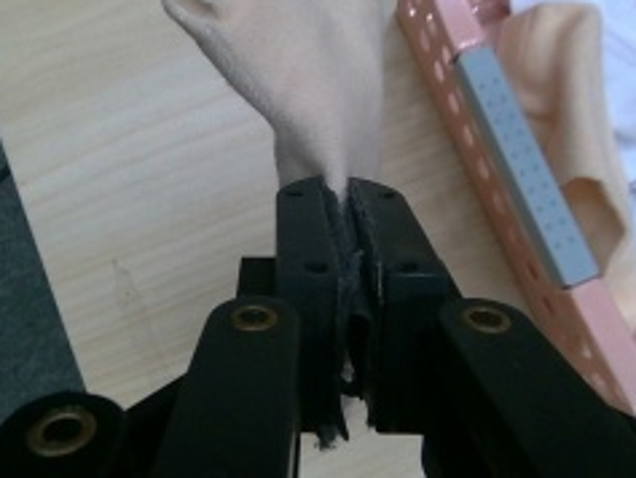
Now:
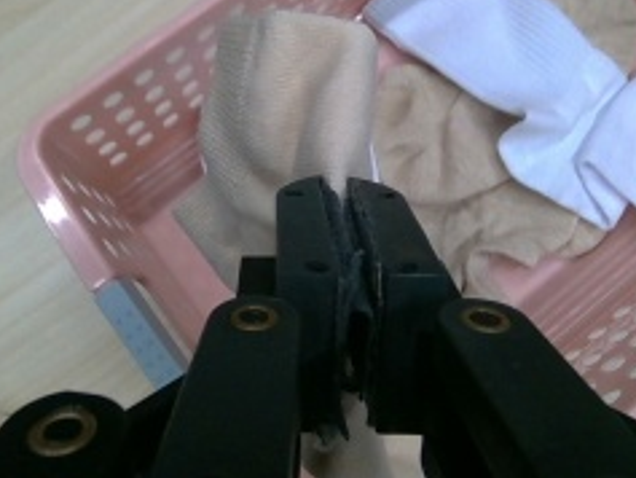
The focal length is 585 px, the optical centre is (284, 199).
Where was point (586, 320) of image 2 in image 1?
out of view
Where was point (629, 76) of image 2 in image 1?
out of view
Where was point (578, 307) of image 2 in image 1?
out of view
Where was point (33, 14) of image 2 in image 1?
out of view
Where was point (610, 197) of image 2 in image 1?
out of view
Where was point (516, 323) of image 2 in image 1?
on the gripper
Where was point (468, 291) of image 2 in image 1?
out of view
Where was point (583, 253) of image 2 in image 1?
out of view
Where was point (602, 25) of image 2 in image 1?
out of view
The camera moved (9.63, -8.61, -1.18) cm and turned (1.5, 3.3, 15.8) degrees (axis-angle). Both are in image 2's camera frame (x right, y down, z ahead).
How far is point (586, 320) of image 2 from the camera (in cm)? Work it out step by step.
In image 1: out of view, so can't triangulate
Estimated depth ≈ 27.1 cm
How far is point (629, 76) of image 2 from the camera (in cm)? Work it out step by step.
In image 1: out of view, so can't triangulate
Estimated depth ≈ 29.5 cm
